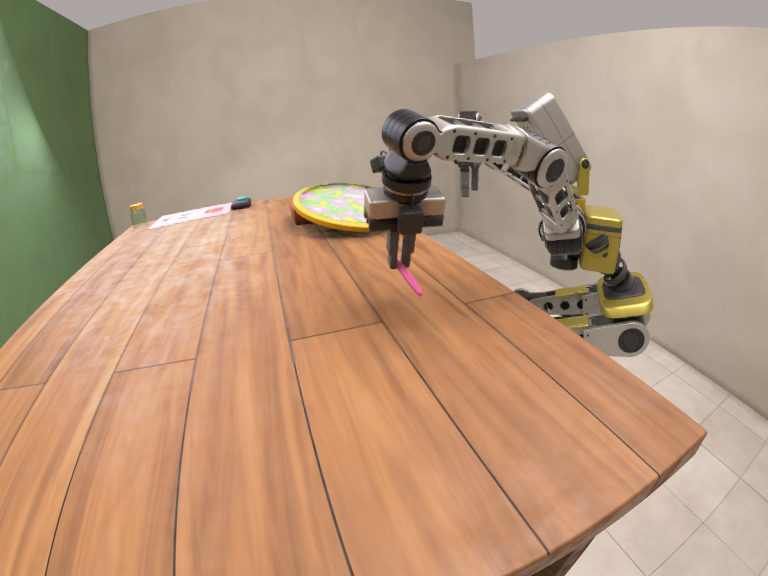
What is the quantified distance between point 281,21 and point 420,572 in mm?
3225

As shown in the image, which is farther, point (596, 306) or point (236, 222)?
point (236, 222)

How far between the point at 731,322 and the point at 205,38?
3.731m

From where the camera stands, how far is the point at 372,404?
39.1cm

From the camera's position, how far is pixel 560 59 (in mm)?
1813

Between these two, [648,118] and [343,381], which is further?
[648,118]

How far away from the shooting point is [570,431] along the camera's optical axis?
0.325 metres

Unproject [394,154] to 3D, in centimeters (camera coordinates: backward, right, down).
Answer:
(-48.3, 1.4, -18.0)

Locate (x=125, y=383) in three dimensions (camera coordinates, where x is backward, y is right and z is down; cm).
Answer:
(-42.1, -35.8, 13.2)

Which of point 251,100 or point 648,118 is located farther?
point 251,100

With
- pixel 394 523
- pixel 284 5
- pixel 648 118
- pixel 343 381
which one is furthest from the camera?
pixel 284 5

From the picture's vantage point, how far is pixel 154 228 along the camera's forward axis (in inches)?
51.92

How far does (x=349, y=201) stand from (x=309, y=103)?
6.651 ft

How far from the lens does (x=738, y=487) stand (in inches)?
29.62

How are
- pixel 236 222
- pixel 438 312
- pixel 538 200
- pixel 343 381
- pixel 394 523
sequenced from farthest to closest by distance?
pixel 236 222 > pixel 538 200 > pixel 438 312 > pixel 343 381 > pixel 394 523

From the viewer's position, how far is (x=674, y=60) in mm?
1126

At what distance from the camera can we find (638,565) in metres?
0.665

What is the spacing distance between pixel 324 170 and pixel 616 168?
217.0cm

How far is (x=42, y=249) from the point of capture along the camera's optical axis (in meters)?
1.466

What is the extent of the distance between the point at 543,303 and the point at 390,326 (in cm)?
89.9

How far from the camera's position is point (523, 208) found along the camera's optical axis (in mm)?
2561

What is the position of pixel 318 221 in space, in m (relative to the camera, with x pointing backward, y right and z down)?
(-0.963, -0.172, -0.175)

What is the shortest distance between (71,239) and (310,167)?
1.905 metres
